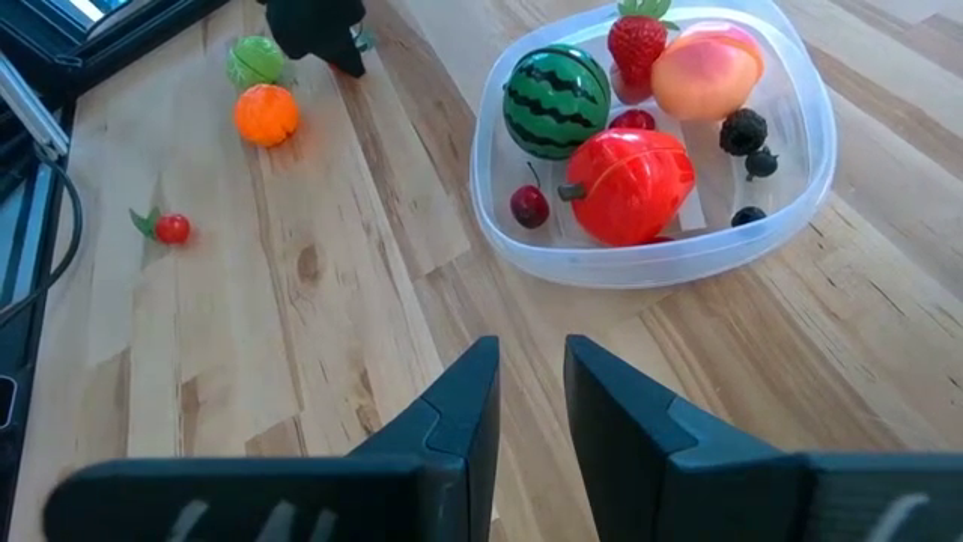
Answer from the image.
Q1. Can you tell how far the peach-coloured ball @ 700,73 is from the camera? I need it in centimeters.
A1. 25.6 centimeters.

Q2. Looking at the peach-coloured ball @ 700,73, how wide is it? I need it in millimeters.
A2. 52 millimeters.

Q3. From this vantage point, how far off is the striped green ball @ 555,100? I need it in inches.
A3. 10.7 inches.

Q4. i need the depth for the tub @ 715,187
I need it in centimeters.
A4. 27.1 centimeters.

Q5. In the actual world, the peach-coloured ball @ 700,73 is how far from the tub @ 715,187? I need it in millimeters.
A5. 62 millimeters.

